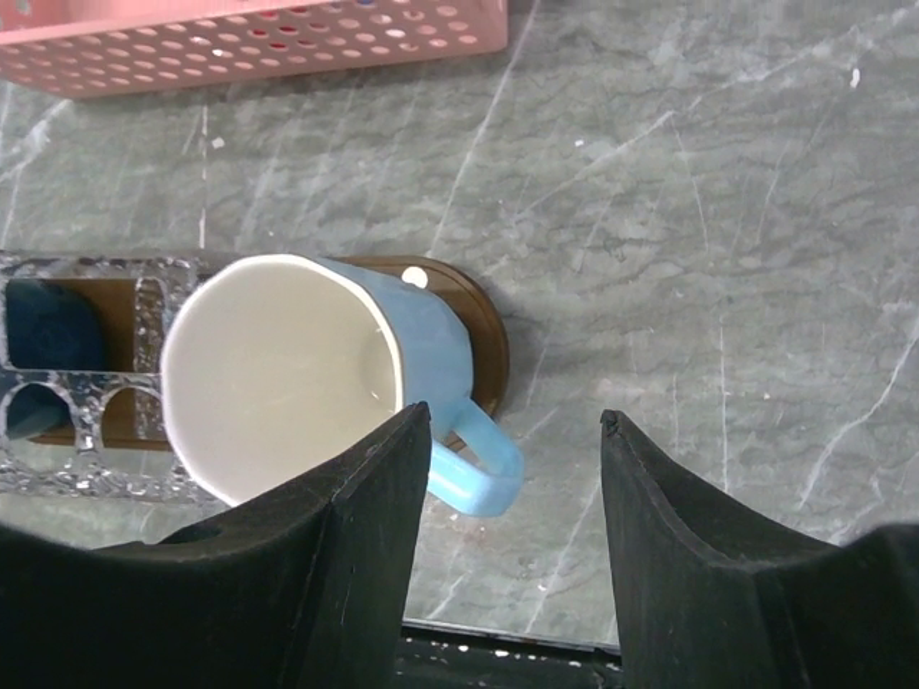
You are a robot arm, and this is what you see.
Question: If the dark blue mug @ <56, 340> tows the light blue mug @ <310, 343> behind it, which way is the pair heading in the image, right or left?
Answer: left

Question: Always grabbing the rightmost remaining item in view, which of the light blue mug @ <310, 343> or the dark blue mug @ <56, 340> gets picked second?
Answer: the dark blue mug

